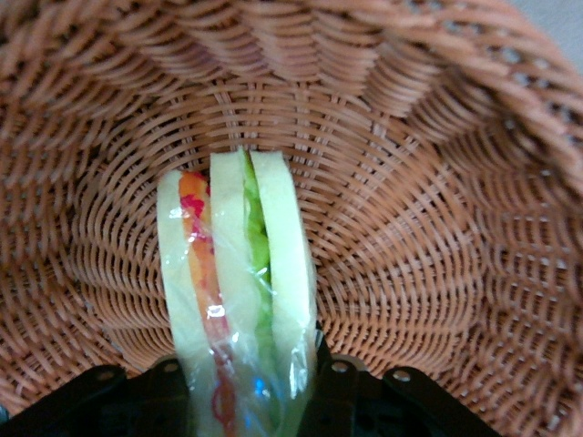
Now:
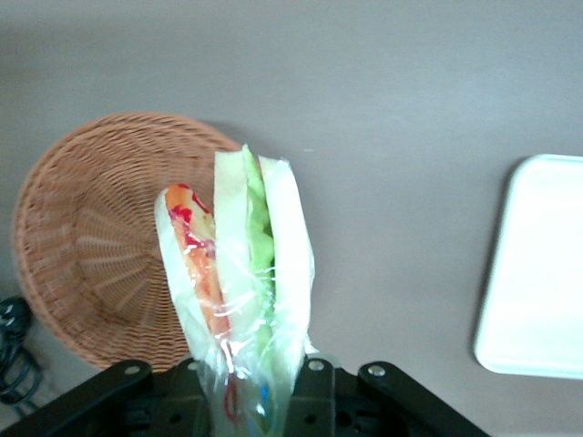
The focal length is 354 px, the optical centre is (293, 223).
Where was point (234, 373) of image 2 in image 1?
moved
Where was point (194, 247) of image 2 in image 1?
moved
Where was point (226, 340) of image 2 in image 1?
moved
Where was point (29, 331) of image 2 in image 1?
out of view
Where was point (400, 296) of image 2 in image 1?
out of view
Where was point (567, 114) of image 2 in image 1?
out of view
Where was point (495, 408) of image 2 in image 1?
out of view
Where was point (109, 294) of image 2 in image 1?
[135, 344]
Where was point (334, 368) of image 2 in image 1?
on the gripper
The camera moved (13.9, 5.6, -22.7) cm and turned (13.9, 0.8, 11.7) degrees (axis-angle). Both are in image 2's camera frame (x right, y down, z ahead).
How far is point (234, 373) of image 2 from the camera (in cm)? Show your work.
Same point in image 1: it moved, so can't triangulate
Depth ~ 10.5 cm
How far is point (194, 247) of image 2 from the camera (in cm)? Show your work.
Same point in image 1: it moved, so can't triangulate
Depth ~ 11.9 cm
